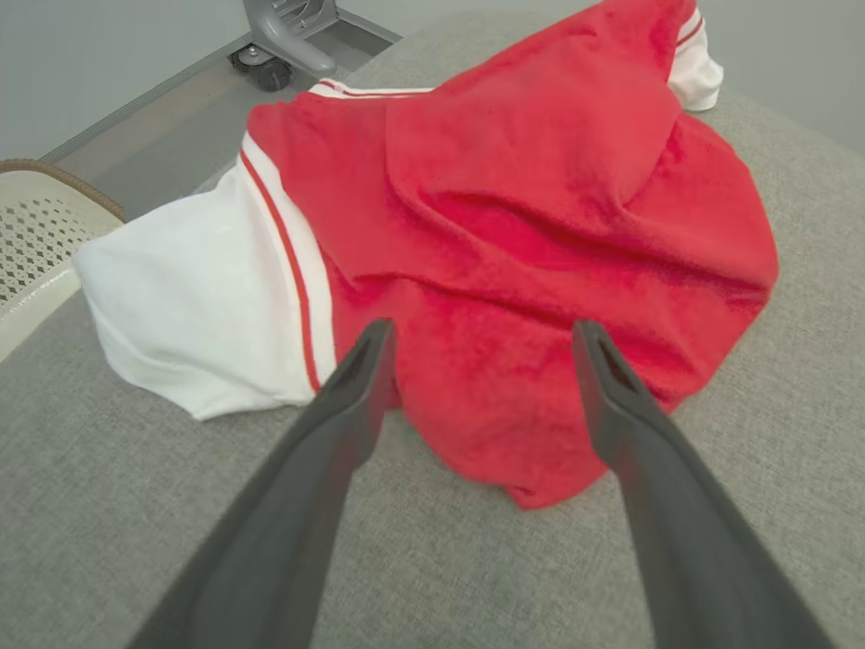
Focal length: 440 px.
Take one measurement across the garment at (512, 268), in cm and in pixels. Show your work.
True size ≈ 25.4 cm
Edge pixels: (138, 386), (757, 191)
Size in the image = √((757 − 138)² + (386 − 191)²) = 649 px
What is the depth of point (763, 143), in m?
0.264
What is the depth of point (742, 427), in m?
0.168
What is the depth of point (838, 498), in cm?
15.8
